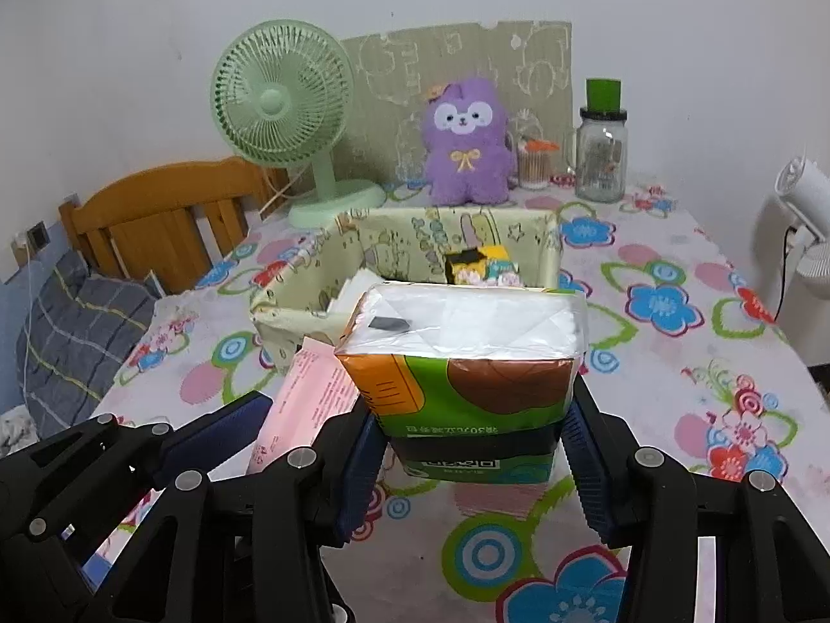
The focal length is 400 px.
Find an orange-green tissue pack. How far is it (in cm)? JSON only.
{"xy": [465, 375], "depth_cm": 7.9}
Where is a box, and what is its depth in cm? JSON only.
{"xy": [400, 242], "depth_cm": 34.8}
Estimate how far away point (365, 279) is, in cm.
27.8
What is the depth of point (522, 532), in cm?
19.4
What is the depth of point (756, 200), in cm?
67.8
